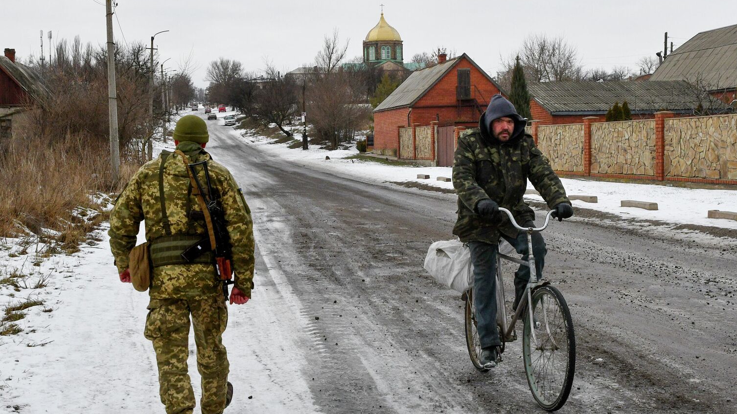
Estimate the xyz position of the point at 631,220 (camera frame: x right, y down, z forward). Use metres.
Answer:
(4.90, 0.25, 14.10)

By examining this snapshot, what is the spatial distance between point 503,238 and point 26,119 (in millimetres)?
25364

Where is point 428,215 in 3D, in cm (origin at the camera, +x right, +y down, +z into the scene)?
(124, 17, 1531)

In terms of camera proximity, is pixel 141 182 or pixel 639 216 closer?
pixel 141 182

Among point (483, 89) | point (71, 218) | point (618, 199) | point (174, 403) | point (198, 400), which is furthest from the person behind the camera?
point (483, 89)

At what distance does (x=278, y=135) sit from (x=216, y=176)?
222 feet

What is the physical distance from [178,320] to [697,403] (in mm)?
3120

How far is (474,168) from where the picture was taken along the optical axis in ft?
15.8

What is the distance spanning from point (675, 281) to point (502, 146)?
4.40 m

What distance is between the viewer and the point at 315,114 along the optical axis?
2164 inches

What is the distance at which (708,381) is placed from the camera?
4.95 metres

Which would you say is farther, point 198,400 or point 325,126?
point 325,126

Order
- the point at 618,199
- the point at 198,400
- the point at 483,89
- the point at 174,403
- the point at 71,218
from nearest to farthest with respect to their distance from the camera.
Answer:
the point at 174,403, the point at 198,400, the point at 71,218, the point at 618,199, the point at 483,89

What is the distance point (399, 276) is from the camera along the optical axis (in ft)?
29.0

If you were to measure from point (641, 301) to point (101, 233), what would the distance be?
29.9ft

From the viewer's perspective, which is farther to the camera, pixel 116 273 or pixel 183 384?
pixel 116 273

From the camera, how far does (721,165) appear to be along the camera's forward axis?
62.4ft

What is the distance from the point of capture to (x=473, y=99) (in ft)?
156

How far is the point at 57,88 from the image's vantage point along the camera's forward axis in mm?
24335

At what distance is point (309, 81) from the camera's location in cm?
6428

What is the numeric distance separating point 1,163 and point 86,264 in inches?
238

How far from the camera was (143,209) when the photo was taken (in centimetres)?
398

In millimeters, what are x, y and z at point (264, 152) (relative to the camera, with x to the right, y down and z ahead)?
(-8013, -4204, 56591)
